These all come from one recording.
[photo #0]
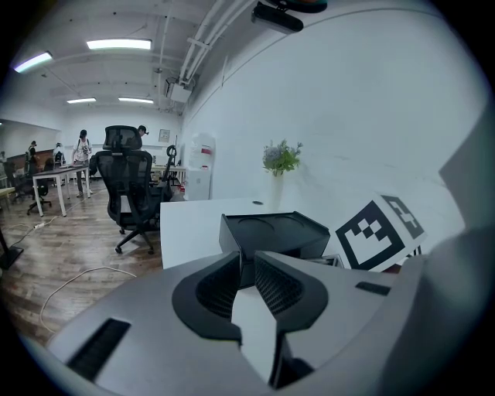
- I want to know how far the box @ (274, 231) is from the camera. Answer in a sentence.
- The box @ (274, 231) has a depth from the camera of 240 mm.
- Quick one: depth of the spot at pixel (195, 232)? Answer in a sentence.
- The range from the camera to the spot at pixel (195, 232) is 307 mm.
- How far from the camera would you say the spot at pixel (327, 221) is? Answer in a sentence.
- Along the camera's viewing axis, the spot at pixel (327, 221) is 465 mm out.
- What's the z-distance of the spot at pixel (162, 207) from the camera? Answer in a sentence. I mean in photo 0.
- Along the camera's viewing axis, the spot at pixel (162, 207) is 416 mm out.
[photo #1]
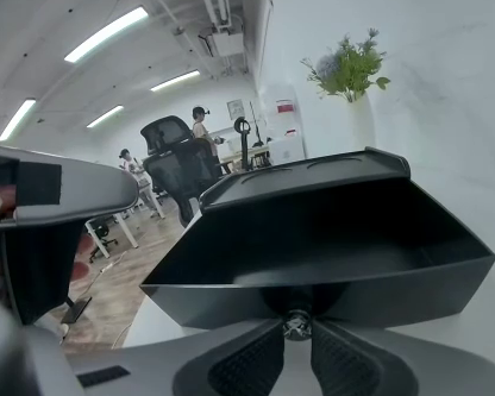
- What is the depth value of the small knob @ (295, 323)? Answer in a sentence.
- Looking through the camera, the small knob @ (295, 323) is about 88 mm away.
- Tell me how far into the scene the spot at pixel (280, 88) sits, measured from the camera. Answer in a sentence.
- By my estimate, the spot at pixel (280, 88) is 1446 mm from the camera.
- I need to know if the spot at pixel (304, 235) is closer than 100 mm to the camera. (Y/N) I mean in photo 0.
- N.
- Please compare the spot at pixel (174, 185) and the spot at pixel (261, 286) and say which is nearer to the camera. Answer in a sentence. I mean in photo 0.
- Looking at the spot at pixel (174, 185) and the spot at pixel (261, 286), what sits nearer the lens is the spot at pixel (261, 286).
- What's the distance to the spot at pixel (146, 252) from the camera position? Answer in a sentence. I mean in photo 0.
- The distance from the camera to the spot at pixel (146, 252) is 934 mm.
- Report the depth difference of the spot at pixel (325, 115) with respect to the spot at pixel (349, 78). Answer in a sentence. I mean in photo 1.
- The camera's distance to the spot at pixel (325, 115) is greater than its distance to the spot at pixel (349, 78) by 584 mm.
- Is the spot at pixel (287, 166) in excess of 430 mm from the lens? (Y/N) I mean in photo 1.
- N.
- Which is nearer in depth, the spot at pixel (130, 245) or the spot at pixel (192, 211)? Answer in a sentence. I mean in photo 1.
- Of the spot at pixel (130, 245) and the spot at pixel (192, 211), the camera is closer to the spot at pixel (192, 211).
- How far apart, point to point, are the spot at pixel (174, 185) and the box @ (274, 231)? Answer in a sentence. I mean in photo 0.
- As the crow flies, the spot at pixel (174, 185) to the box @ (274, 231) is 4287 mm.
